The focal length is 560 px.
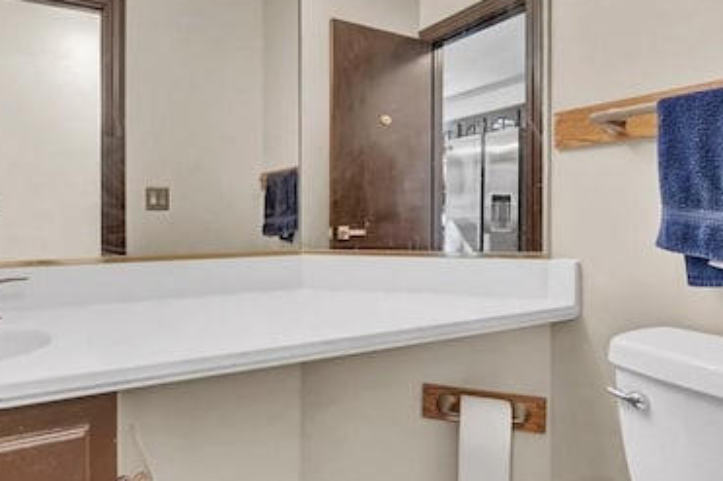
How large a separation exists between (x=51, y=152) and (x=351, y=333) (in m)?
0.84

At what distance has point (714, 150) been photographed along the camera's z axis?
1.06 m

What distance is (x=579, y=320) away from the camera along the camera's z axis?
1.40 metres

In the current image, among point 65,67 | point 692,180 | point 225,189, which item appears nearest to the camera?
point 692,180

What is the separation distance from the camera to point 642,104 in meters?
1.24

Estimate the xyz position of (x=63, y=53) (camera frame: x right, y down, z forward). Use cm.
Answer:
(-71, -45, 128)

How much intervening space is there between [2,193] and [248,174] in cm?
60

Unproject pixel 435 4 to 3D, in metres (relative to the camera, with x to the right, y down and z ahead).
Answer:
(0.20, -0.66, 1.55)

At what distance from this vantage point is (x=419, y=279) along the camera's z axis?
5.04 feet

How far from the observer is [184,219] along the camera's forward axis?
1.45 m

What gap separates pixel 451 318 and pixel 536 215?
451mm

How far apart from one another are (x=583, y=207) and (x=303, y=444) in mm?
1012

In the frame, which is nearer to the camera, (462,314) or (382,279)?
(462,314)

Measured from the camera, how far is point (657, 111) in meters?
1.14

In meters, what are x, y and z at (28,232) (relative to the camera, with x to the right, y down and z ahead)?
(-0.76, -0.02, 1.22)

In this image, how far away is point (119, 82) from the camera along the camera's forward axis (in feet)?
4.44

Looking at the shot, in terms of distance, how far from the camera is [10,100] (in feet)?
3.95

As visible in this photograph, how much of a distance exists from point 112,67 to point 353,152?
68 cm

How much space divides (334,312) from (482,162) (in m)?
0.59

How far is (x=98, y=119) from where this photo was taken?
1.32 m

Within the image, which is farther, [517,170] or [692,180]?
[517,170]

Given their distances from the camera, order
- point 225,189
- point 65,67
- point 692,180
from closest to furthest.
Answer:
1. point 692,180
2. point 65,67
3. point 225,189
